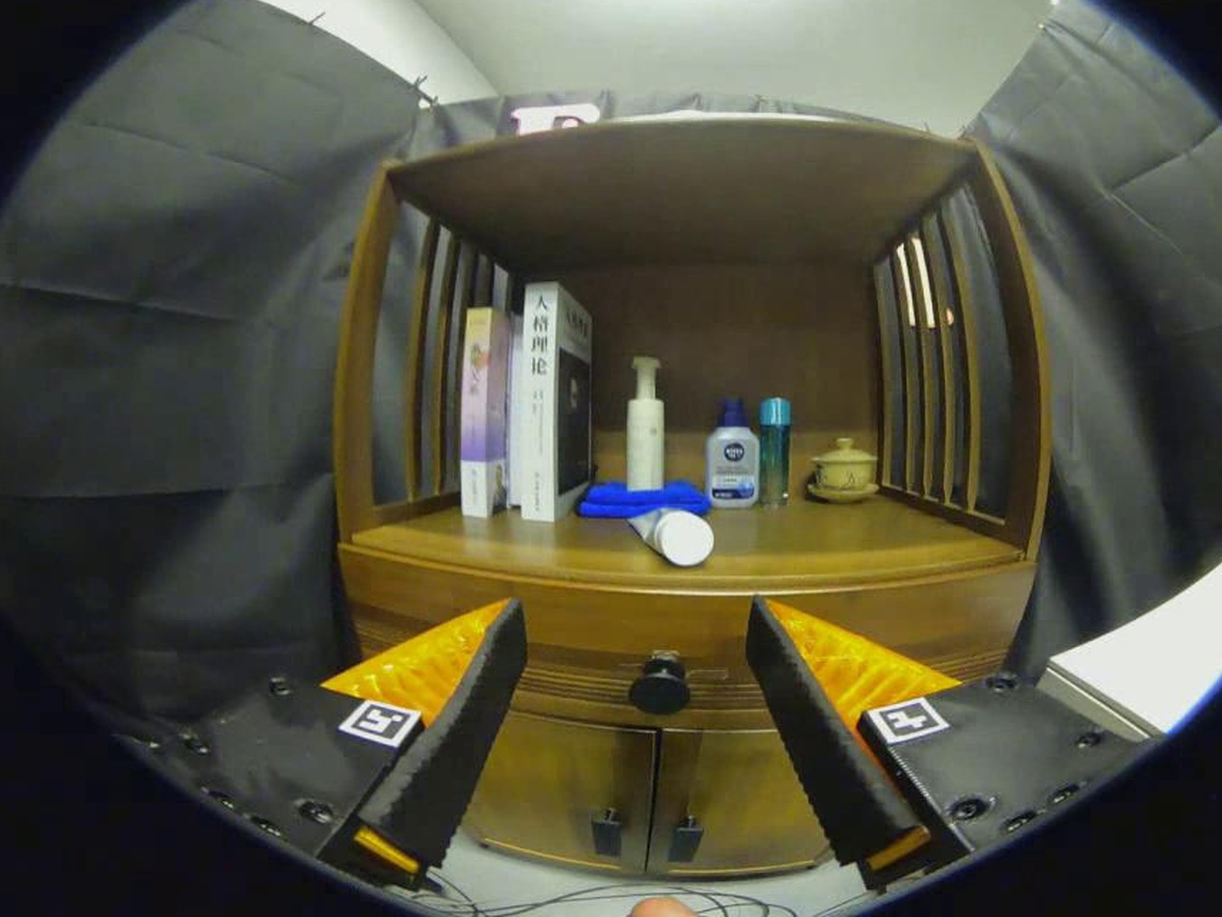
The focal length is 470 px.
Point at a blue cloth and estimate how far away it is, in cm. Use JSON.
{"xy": [641, 499], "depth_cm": 46.8}
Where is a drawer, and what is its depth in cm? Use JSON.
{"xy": [577, 632], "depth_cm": 27.5}
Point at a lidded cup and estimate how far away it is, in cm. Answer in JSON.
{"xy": [844, 470], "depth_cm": 50.1}
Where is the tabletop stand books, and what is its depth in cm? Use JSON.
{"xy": [541, 403], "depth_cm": 43.4}
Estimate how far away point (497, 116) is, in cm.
118.8
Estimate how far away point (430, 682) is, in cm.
8.6
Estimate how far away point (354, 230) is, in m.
0.87
